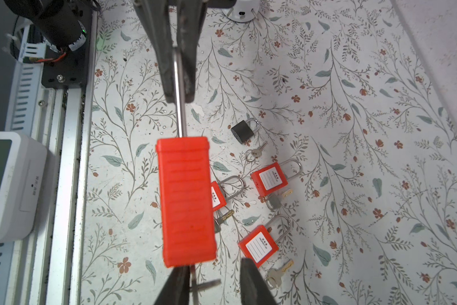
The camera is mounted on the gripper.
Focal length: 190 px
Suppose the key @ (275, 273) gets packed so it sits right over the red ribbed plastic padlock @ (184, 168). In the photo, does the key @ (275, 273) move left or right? left
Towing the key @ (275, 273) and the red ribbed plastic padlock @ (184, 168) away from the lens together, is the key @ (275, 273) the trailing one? no
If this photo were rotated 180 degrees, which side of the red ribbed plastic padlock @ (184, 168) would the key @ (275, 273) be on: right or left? left
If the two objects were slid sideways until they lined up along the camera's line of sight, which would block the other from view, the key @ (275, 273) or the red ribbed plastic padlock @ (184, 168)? the red ribbed plastic padlock
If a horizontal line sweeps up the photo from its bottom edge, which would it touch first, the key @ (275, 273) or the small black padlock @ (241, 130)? the key
